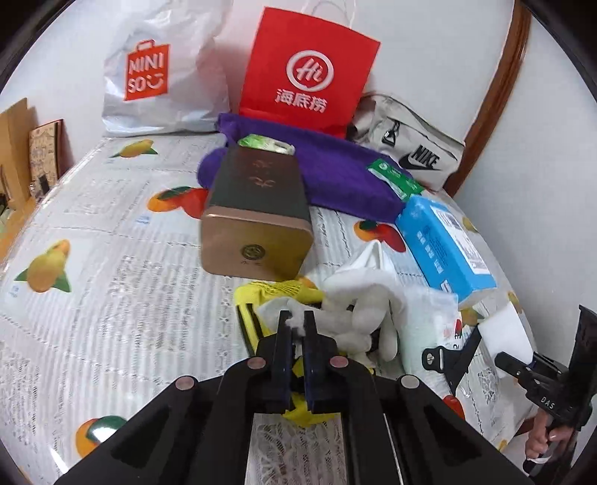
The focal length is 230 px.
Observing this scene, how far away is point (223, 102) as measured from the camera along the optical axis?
0.34 m

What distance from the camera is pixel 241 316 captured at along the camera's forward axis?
144 millimetres

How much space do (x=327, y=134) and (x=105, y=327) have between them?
46.8 cm

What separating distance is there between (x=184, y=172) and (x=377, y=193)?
0.26 m

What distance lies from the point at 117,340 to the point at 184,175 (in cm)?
21.5

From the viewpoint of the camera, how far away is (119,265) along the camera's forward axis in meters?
0.15

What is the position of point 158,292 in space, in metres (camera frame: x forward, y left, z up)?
(0.152, 0.104, -0.025)

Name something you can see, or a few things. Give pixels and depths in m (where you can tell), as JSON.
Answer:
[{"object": "Miniso bag", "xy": [161, 75]}, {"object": "red bag", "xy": [306, 71], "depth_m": 0.311}, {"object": "bronze tin box", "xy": [258, 209], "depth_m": 0.151}, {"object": "white cloth", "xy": [358, 302], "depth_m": 0.129}, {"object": "purple towel", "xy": [336, 175]}]

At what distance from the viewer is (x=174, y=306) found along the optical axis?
0.492 feet

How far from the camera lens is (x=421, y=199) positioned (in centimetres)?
27.1

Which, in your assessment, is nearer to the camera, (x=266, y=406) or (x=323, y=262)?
(x=266, y=406)

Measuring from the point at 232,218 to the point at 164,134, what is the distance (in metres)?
0.33

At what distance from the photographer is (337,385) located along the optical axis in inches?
2.76

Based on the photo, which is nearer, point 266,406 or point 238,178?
point 266,406

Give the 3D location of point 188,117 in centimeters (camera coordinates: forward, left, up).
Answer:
(30.1, 17.8, 23.8)

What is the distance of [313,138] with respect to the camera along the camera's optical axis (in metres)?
0.40

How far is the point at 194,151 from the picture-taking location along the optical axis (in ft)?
0.98

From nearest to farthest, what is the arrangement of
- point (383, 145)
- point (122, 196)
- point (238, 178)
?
point (238, 178)
point (122, 196)
point (383, 145)
